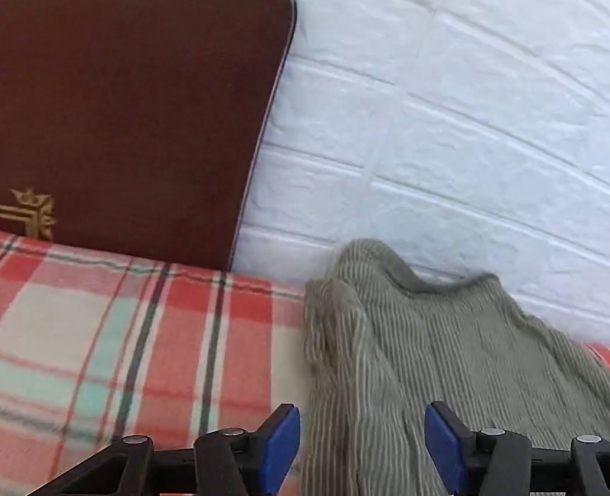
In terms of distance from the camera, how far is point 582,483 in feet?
0.201

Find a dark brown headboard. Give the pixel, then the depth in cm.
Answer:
[70, 102], 31.0 cm

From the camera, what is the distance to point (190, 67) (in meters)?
0.305

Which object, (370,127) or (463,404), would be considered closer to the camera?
(463,404)

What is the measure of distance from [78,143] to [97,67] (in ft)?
0.214

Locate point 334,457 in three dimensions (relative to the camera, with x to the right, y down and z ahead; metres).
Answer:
(0.015, 0.118, 0.232)

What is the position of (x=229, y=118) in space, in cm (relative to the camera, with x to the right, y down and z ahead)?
(-5.9, -9.9, 32.7)

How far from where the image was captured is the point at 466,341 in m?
0.348

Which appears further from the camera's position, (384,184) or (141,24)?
(384,184)

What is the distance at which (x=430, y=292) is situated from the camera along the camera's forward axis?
15.22 inches

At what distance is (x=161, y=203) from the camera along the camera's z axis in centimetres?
35.6

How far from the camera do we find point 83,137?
32.5cm

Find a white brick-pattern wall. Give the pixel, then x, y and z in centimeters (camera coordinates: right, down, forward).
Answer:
[524, 113], at (18.5, -12.3, 34.2)

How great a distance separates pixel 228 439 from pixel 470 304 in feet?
1.097

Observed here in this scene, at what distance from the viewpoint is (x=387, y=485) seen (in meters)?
0.219

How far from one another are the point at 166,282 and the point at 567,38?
393 millimetres

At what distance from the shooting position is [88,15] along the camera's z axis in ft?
0.907

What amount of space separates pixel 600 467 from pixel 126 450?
10.1 centimetres

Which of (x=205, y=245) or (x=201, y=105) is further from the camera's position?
(x=205, y=245)
